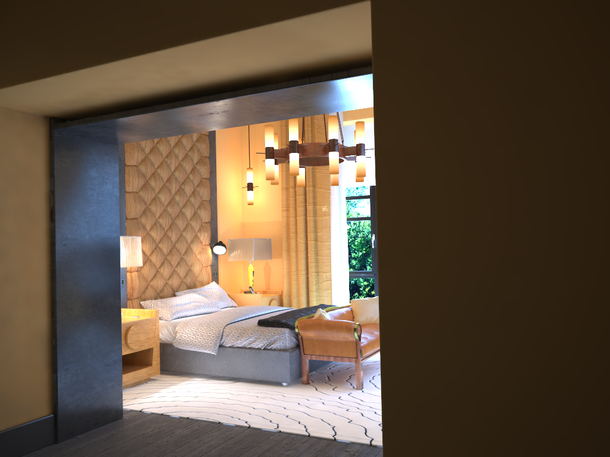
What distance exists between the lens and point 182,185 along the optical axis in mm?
6592

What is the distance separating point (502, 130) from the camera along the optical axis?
1795 mm

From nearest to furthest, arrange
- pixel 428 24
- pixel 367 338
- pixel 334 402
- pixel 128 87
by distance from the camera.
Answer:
pixel 428 24
pixel 128 87
pixel 334 402
pixel 367 338

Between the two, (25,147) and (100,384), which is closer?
(25,147)

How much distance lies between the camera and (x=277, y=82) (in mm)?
2964

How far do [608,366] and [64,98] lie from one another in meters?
3.09

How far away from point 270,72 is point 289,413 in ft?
8.31

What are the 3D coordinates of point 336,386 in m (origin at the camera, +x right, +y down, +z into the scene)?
(0.29, 1.33, 4.79)

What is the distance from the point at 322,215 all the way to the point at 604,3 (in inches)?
219

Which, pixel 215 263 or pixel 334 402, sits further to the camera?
pixel 215 263

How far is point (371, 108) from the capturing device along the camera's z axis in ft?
23.1

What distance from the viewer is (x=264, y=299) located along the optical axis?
7098 millimetres

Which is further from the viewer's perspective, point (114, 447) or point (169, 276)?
point (169, 276)

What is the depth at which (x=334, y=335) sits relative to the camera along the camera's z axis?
4725 mm

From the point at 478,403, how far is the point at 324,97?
6.05ft

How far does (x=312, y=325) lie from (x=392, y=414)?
2862 millimetres

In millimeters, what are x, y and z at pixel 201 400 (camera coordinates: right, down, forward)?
(-877, 1356, 4454)

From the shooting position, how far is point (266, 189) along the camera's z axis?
775cm

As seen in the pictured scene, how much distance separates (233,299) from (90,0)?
4923 millimetres

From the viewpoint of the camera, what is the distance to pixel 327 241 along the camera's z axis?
715 cm

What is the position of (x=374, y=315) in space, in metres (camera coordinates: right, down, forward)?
(0.77, 0.85, 5.87)

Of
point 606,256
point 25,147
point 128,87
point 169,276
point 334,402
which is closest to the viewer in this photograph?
point 606,256

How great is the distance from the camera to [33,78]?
9.33 ft
